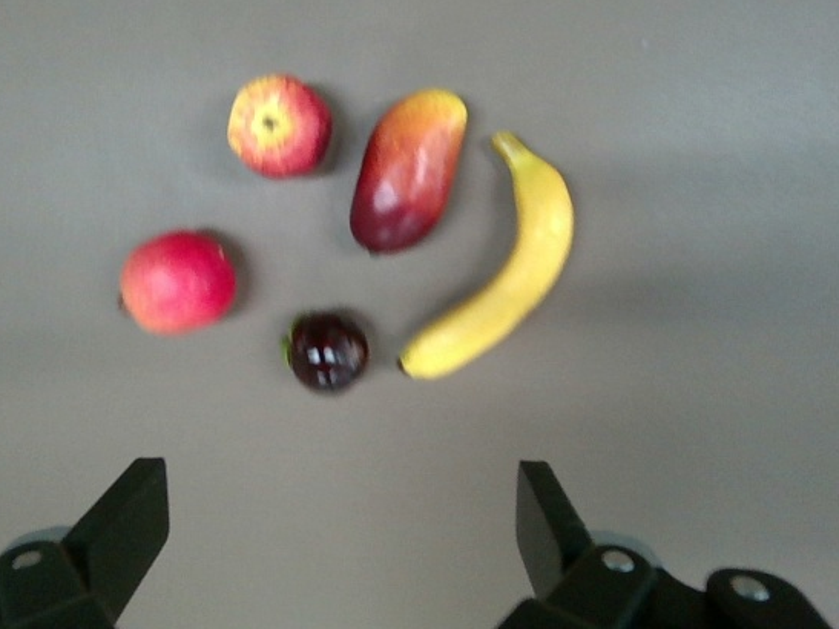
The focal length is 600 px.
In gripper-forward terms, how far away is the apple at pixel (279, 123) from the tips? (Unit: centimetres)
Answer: 23.9 centimetres along the approach axis.
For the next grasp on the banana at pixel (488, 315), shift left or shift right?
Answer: Right for the banana at pixel (488, 315).
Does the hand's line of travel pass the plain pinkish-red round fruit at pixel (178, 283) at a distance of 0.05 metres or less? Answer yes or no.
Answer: No
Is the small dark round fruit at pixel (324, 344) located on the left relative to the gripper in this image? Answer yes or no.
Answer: Yes
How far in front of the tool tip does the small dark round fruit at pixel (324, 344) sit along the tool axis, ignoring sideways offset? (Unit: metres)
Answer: The small dark round fruit at pixel (324, 344) is 0.260 metres ahead.
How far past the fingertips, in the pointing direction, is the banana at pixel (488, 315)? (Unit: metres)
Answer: The banana at pixel (488, 315): 0.262 metres.
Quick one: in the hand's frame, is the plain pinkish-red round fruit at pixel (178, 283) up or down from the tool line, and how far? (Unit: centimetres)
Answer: The gripper's vertical error to the plain pinkish-red round fruit at pixel (178, 283), expressed in its own frame, is 3.0 centimetres up.
